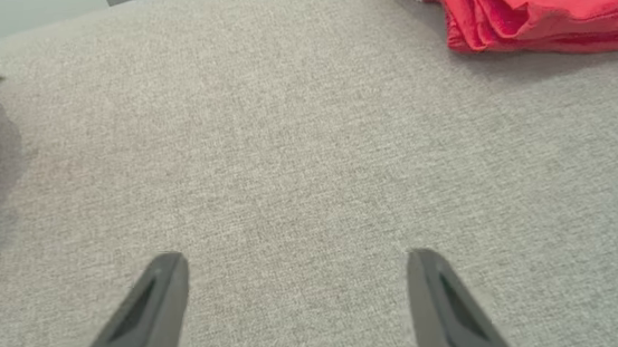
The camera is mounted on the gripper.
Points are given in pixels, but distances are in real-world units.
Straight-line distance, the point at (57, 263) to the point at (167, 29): 0.207 m.
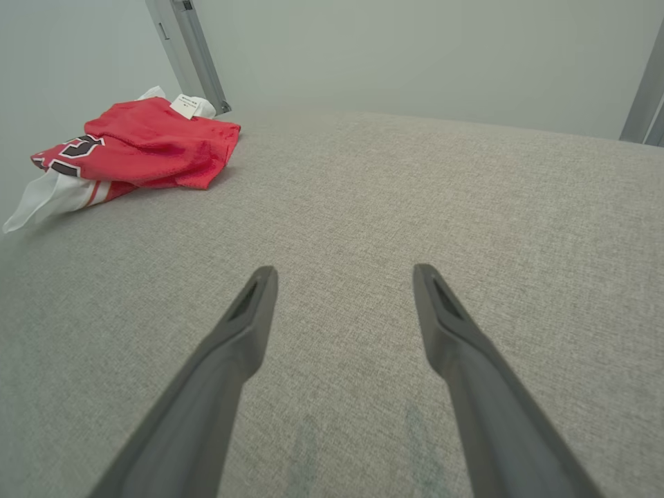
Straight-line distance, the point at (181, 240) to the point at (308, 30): 0.649 m.
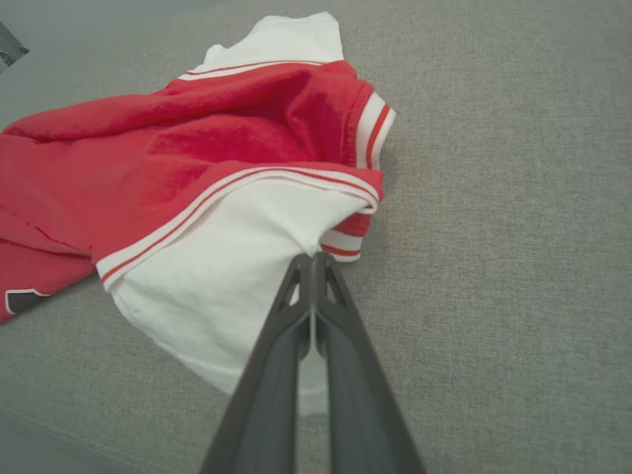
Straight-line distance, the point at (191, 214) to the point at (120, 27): 0.437 m.
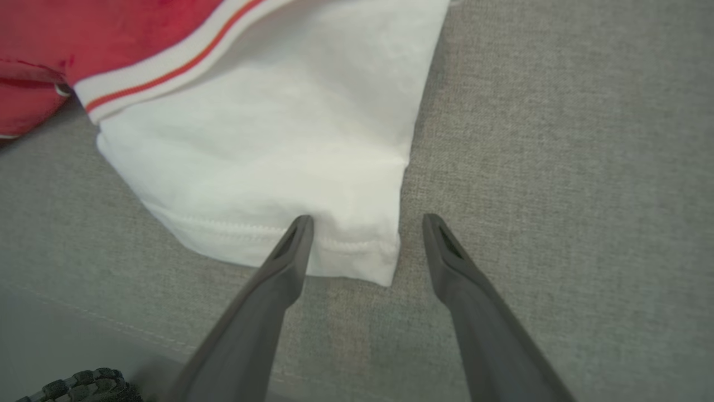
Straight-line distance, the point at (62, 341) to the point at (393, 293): 0.188 m.
